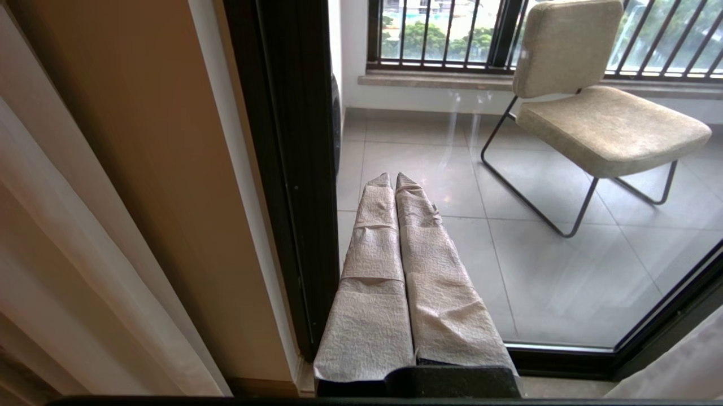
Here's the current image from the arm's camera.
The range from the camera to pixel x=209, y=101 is 0.441m.
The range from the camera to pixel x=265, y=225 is 0.682m.
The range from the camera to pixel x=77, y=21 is 0.386m.
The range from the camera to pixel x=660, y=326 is 0.937m.
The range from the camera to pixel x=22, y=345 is 0.558m.
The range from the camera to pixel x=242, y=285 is 0.692m.
